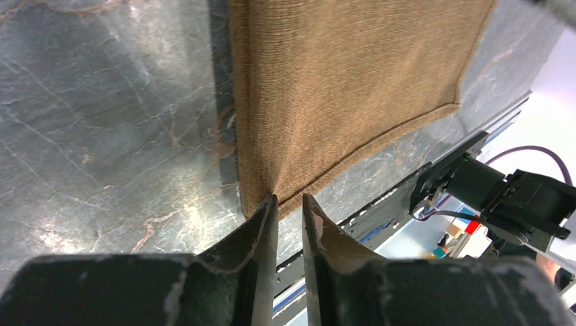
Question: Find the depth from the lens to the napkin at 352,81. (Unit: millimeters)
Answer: It's about 170 mm away.

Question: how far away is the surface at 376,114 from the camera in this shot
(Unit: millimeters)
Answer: I'd estimate 208 mm.

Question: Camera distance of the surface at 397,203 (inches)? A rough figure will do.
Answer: About 14 in.

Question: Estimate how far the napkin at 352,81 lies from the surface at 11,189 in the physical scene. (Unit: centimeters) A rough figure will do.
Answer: 16 cm

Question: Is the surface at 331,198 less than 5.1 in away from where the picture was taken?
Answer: no

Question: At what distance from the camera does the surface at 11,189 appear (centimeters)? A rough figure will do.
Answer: I'd say 9 cm.

